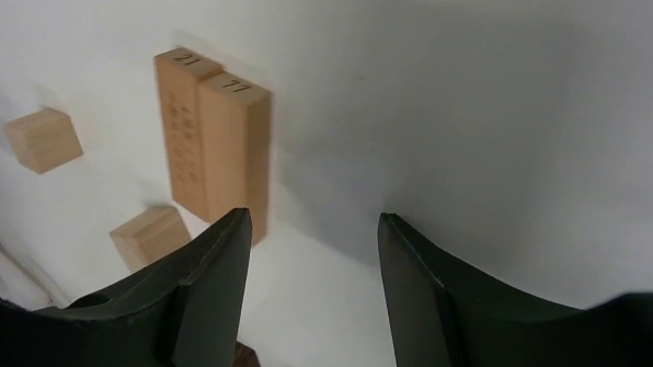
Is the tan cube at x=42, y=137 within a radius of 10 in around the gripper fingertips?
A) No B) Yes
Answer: B)
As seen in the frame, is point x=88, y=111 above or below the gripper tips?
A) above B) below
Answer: A)
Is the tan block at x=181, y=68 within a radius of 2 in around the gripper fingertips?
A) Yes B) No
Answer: B)
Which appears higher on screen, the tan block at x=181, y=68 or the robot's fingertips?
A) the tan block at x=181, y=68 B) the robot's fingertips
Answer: A)
